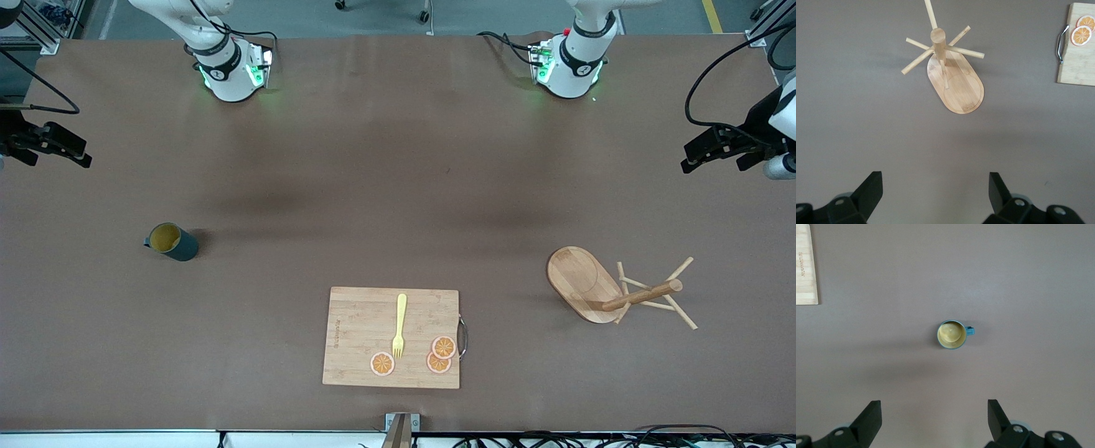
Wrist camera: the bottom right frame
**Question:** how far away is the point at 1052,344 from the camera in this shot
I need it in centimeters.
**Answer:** 60.0 centimeters

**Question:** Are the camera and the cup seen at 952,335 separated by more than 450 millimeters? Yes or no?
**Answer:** Yes

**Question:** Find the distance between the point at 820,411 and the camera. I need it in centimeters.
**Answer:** 62.5 centimeters

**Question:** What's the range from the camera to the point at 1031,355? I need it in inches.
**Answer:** 23.8 inches

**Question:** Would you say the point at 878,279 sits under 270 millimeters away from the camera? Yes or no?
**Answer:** No

